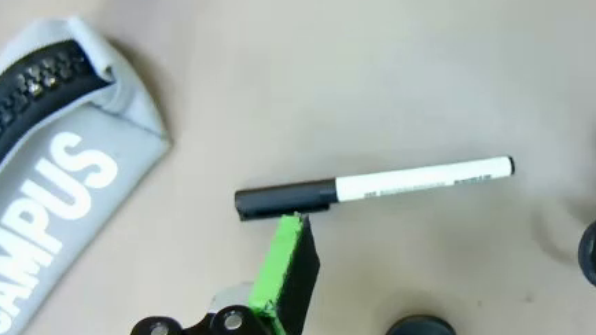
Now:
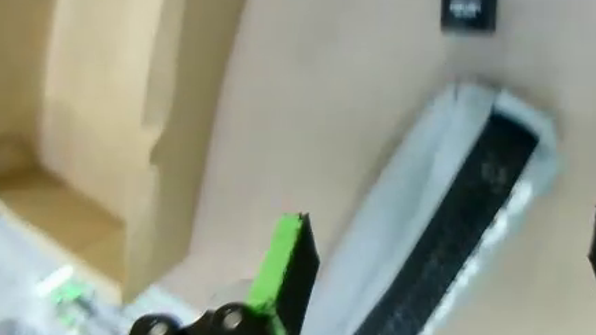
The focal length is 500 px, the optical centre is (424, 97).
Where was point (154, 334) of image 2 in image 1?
on the gripper
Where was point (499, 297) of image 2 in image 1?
[92, 312]
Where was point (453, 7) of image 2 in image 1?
out of view
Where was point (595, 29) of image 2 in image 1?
[248, 14]
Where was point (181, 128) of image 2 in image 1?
out of view
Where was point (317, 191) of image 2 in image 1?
out of view
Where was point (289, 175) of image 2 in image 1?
out of view
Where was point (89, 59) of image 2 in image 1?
out of view
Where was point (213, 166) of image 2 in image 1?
out of view
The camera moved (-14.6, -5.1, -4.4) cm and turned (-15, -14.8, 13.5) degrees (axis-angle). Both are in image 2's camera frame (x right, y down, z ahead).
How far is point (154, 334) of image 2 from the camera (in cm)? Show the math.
Match in image 1: it moves with the camera, so can't triangulate
Estimated depth ~ 9.2 cm
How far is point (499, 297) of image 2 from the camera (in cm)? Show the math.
Match in image 1: (92, 312)
Lens distortion: too large to triangulate
Estimated depth ~ 32.4 cm
